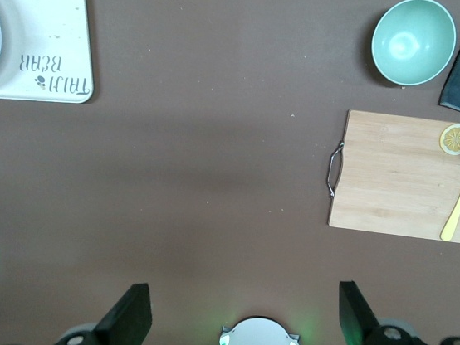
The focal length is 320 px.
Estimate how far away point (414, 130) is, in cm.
59.7
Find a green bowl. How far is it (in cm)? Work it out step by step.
Position in the image: (415, 36)
Opposite edges: (372, 41), (455, 41)
Size in pixels = 455 - 372 = 83 px
Physical size ≈ 13.0 cm
Distance = focal length · physical size / size in pixels = 320 · 13.0 / 83 = 50.1 cm
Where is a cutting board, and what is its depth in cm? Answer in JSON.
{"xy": [398, 186], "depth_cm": 62.8}
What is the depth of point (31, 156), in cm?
66.5
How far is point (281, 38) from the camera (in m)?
0.58
